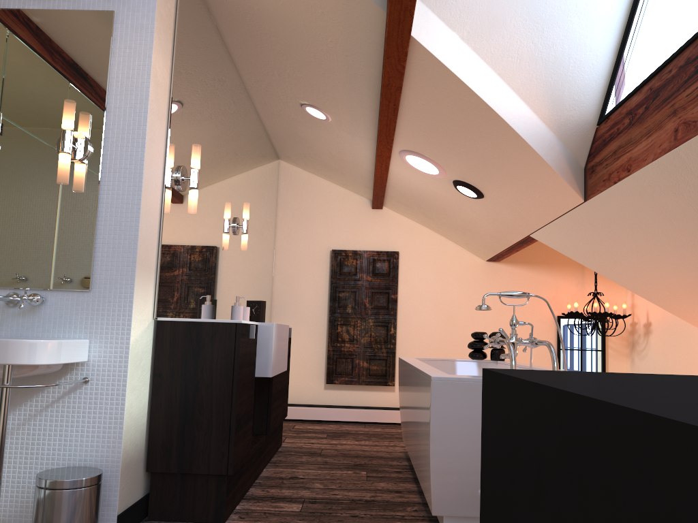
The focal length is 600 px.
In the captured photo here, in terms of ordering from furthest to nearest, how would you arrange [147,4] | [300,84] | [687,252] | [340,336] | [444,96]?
1. [340,336]
2. [300,84]
3. [444,96]
4. [687,252]
5. [147,4]

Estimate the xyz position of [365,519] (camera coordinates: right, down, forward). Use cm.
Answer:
(7, 103, 266)

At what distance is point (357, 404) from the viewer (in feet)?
18.8

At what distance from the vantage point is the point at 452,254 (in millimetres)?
5825

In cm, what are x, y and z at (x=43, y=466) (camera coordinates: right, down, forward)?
(-117, 69, 231)

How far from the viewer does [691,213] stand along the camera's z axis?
2.47 meters

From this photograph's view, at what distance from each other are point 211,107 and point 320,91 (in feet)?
2.33

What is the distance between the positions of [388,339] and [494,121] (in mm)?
3055

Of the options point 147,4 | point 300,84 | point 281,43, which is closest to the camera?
point 147,4

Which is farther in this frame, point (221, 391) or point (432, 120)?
point (432, 120)

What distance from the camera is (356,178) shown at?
17.6 ft

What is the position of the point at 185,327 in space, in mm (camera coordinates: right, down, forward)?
(-700, 181, 2579)

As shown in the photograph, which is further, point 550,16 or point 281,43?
point 281,43

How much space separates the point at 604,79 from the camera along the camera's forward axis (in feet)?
9.71

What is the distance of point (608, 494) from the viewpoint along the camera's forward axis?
1.07 feet

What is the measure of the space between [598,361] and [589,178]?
3016 mm

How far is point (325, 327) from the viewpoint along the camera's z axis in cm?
578

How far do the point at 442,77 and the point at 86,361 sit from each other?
6.48 feet

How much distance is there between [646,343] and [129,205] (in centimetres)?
464

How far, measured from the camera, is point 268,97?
4277mm

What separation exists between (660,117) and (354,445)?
117 inches

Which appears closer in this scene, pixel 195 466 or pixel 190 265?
pixel 195 466

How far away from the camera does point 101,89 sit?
244cm
